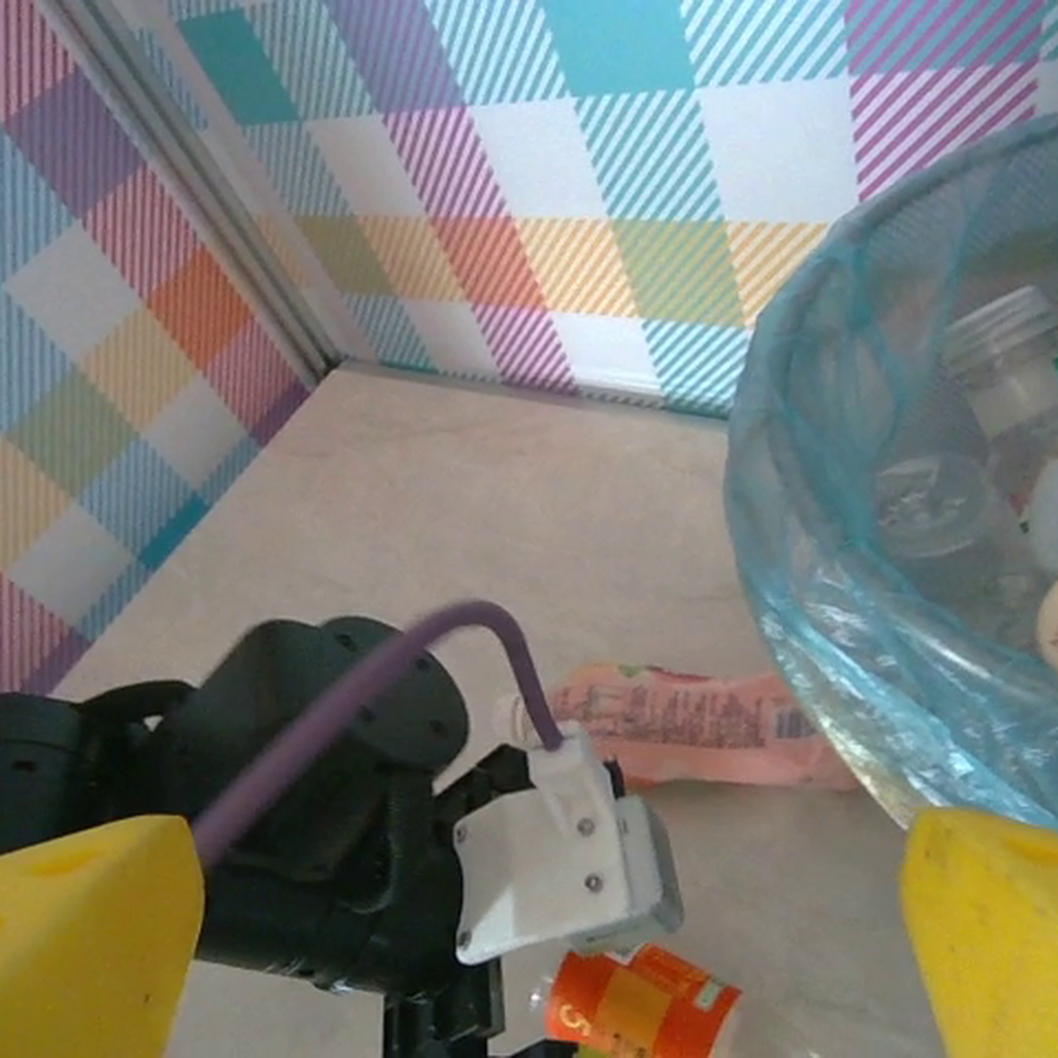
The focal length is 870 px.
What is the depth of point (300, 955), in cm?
26.8
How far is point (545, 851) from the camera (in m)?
0.284
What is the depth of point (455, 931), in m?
0.293
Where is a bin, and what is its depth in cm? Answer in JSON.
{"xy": [832, 552], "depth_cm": 23.2}
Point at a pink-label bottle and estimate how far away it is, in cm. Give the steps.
Position in the image: (699, 717)
Edges: (703, 778), (705, 677)
Size in pixels = √((705 - 703)² + (778 - 677)²) = 101 px
Real size ≈ 5.4 cm
Distance from the camera = focal length × real size / size in pixels = 870 × 5.4 / 101 = 46.5 cm
